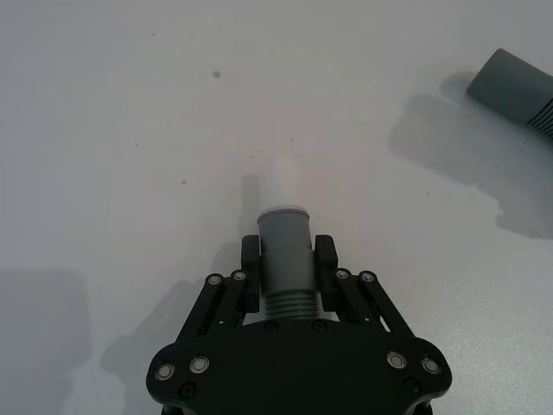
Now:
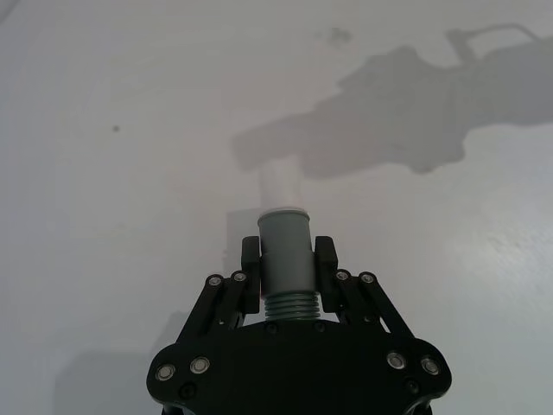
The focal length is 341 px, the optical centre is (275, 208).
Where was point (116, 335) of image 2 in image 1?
[118, 307]
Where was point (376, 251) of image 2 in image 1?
[468, 317]
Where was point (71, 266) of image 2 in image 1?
[92, 204]
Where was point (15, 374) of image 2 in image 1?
out of view
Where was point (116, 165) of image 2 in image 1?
[184, 108]
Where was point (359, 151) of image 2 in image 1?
[476, 192]
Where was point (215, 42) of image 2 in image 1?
[339, 18]
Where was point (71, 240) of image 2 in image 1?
[103, 174]
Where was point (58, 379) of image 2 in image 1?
[28, 337]
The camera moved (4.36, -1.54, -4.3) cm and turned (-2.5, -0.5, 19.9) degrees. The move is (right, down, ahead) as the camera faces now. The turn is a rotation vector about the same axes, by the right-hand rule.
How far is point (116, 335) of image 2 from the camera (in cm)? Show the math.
In image 1: (118, 307)
Lens distortion: small
Corrected for the turn = (118, 307) rotated by (2.5, 0.5, -19.9) degrees = (163, 337)
Disparity in x = 163 − 116 = 47 px
Pixels from centre = 163 − 275 = -112 px
Depth = (focal length × move right − pixels from centre × move ahead) / disparity = (341 × 4.36 − (-112) × (-4.3)) / 47 = (1486.76 − 481.6) / 47 = 1005.16 / 47 = 21.4 cm
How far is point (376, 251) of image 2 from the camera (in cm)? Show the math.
In image 1: (468, 317)
Lens distortion: small
Corrected for the turn = (468, 317) rotated by (2.5, 0.5, -19.9) degrees = (493, 230)
Disparity in x = 493 − 376 = 117 px
Pixels from centre = 493 − 275 = 218 px
Depth = (focal length × move right − pixels from centre × move ahead) / disparity = (341 × 4.36 − 218 × (-4.3)) / 117 = (1486.76 − (-937.4)) / 117 = 2424.16 / 117 = 20.7 cm
